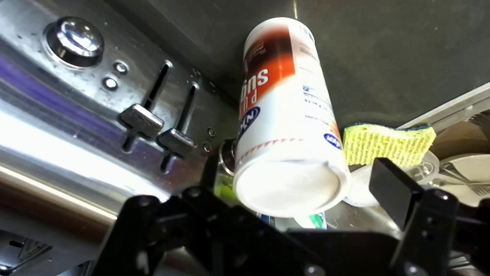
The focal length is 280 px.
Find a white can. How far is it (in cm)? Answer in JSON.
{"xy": [291, 171], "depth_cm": 17.5}
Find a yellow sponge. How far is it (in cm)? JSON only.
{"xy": [373, 141], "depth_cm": 38.6}
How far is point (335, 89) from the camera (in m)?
0.351
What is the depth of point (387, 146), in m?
0.386
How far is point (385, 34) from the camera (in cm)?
29.6
